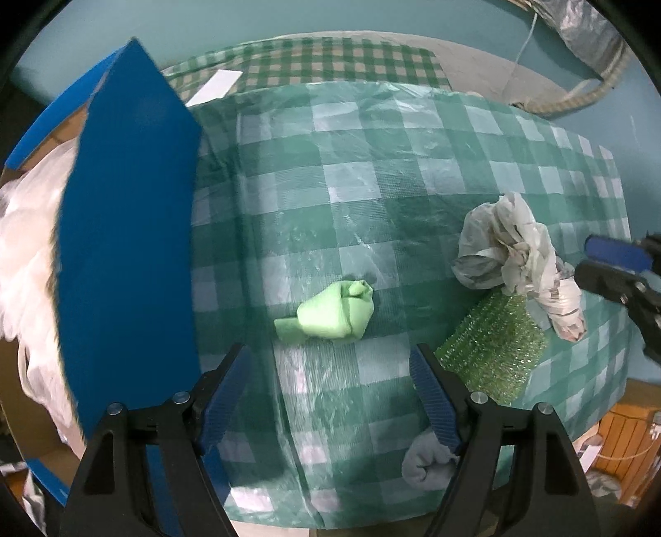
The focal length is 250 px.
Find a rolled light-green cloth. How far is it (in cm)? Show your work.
Pixel: (335, 316)
Edges: (323, 289), (325, 339)
Apparent size = √((325 − 323)² + (339 − 289)²) = 50 px
Actual size ≈ 2.7 cm
Depth = focal length × actual size / apparent size = 250 × 2.7 / 50 = 13.5 cm
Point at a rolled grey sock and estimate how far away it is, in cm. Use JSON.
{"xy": [428, 465], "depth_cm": 11.9}
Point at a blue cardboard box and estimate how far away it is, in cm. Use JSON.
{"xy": [128, 231], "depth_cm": 9.1}
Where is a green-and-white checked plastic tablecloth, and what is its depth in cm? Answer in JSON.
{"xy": [372, 174], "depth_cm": 16.5}
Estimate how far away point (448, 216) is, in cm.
16.4
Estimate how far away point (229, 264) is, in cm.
16.1
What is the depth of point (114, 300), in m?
0.08
